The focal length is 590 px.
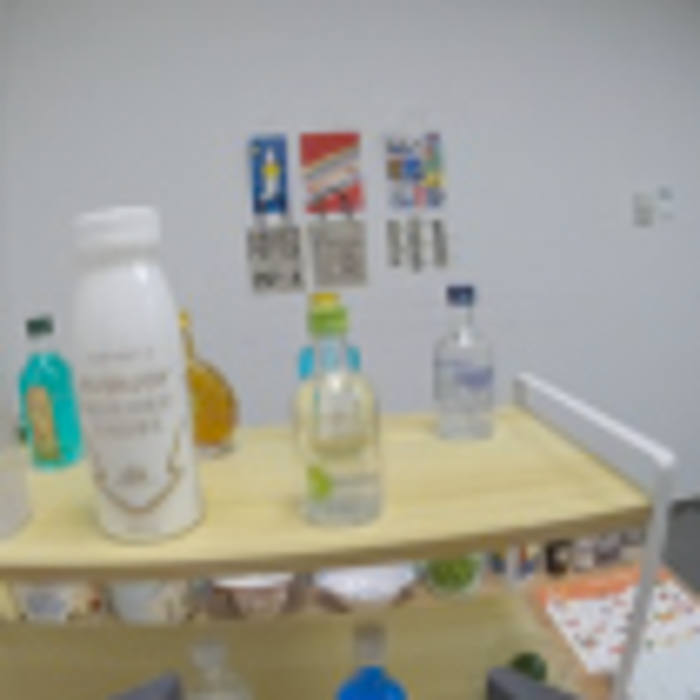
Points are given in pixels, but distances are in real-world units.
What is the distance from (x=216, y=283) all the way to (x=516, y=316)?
3.627 ft

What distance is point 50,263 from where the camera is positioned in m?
1.92

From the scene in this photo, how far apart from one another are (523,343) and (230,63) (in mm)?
1503

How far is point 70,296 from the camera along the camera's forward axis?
6.395 feet

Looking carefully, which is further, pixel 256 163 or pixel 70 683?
pixel 256 163

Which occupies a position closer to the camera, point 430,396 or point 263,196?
point 263,196

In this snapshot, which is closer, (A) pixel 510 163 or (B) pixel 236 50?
(B) pixel 236 50

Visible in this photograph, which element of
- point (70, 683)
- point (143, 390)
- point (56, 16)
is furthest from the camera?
point (56, 16)

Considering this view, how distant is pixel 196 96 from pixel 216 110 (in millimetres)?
93

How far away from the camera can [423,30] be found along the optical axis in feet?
6.41

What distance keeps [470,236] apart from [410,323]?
0.39 metres

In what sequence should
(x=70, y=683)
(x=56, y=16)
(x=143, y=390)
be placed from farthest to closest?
(x=56, y=16), (x=70, y=683), (x=143, y=390)

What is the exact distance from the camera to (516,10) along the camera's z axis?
197.1 centimetres

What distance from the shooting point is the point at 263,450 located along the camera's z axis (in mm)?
373

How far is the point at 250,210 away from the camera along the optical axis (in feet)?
6.51

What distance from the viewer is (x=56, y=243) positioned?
1919 millimetres

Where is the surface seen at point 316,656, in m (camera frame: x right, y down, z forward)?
(-0.023, 0.231, 0.397)

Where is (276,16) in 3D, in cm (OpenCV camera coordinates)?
(-25.2, -124.6, 189.4)

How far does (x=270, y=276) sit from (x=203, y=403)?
5.597 feet

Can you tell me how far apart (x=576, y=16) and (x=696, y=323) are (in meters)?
1.40

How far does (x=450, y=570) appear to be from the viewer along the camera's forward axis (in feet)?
2.36

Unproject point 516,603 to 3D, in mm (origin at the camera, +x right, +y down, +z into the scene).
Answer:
(145, 213, 449)

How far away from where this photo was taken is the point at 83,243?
0.753 feet
